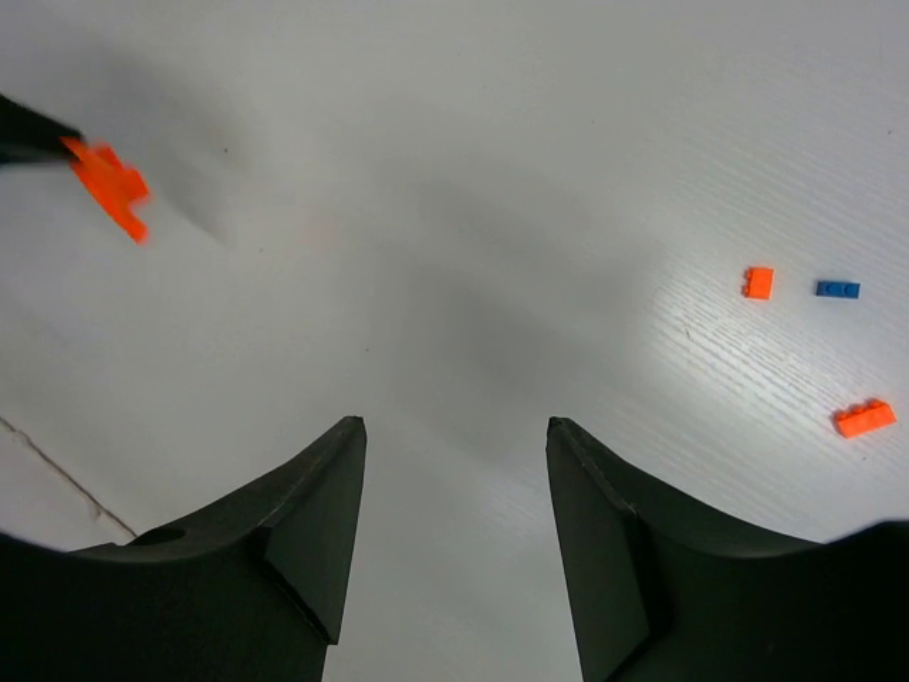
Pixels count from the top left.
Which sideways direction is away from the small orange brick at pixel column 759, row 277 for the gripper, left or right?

left

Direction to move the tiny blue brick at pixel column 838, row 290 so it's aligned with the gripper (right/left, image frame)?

left

